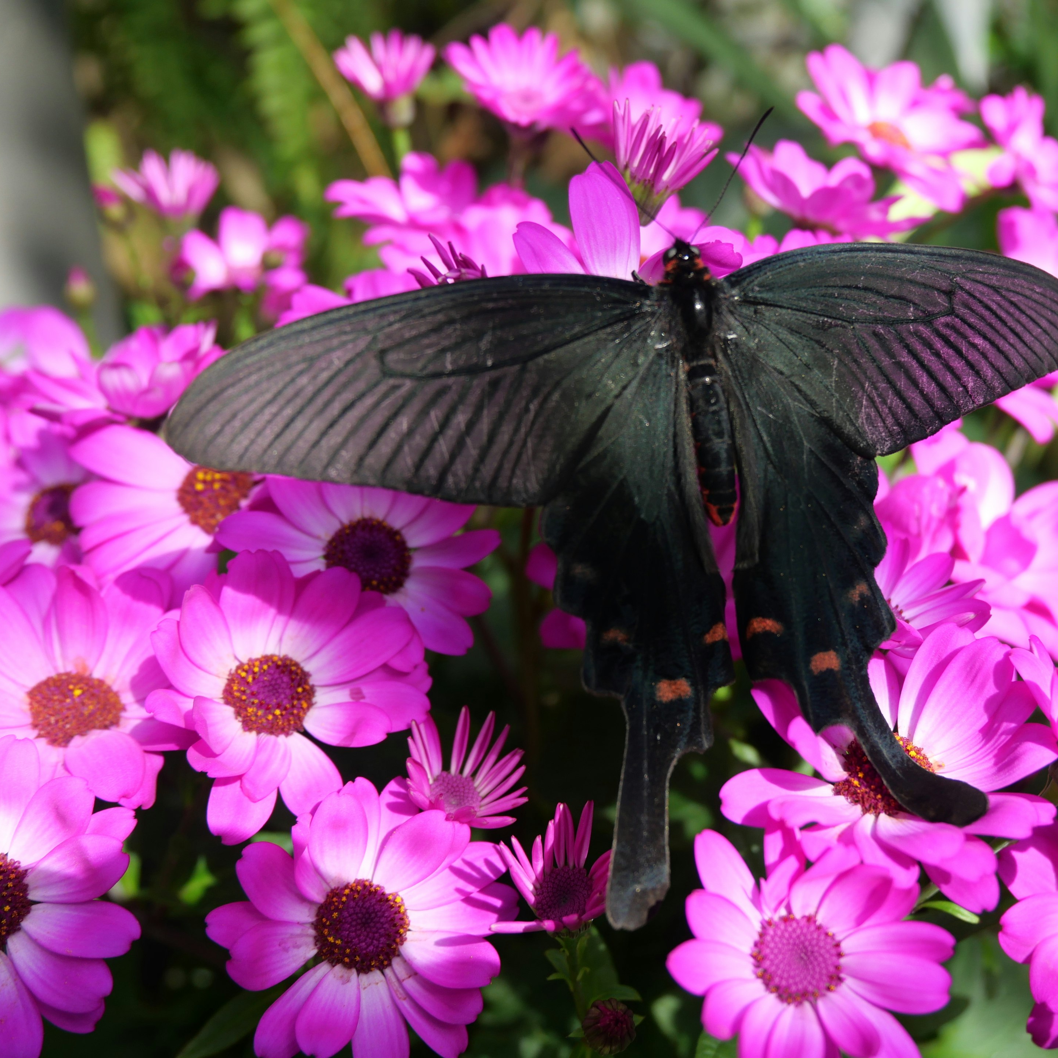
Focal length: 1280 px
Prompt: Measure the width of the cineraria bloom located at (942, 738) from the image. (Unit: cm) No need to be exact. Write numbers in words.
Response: four centimetres

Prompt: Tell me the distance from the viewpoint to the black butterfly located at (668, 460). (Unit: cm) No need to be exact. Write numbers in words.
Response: sixteen centimetres

